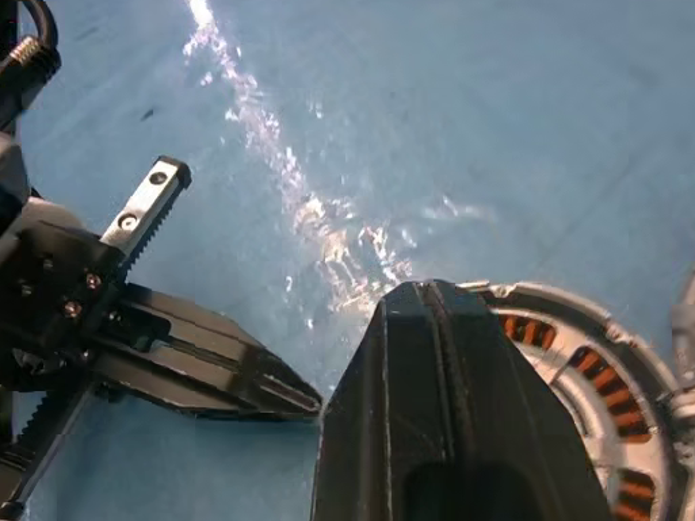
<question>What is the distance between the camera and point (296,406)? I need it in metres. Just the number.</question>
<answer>0.171</answer>
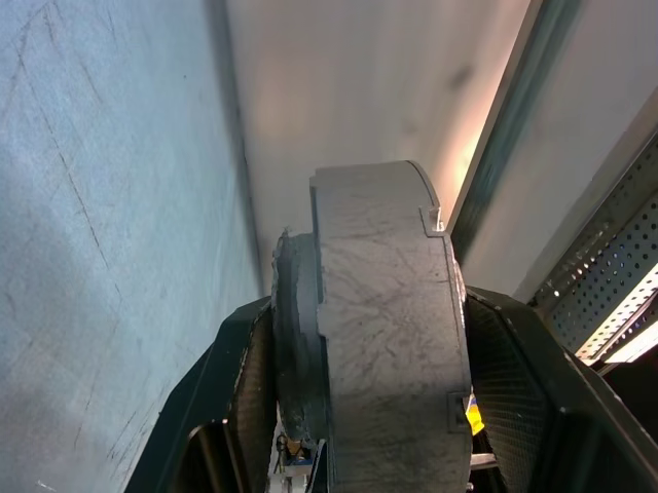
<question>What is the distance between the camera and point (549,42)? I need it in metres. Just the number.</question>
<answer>0.539</answer>
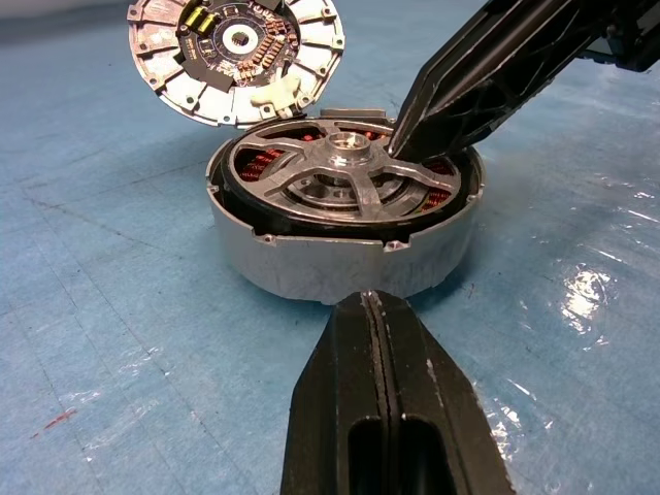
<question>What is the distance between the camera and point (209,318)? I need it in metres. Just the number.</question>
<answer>0.134</answer>
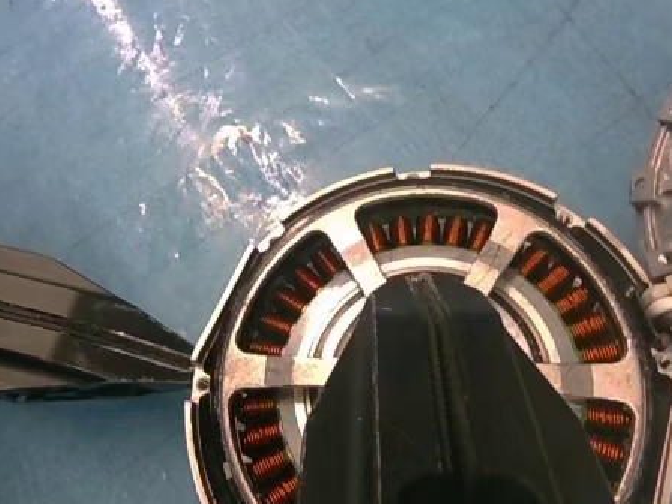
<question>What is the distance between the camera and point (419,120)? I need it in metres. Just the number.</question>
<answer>0.183</answer>
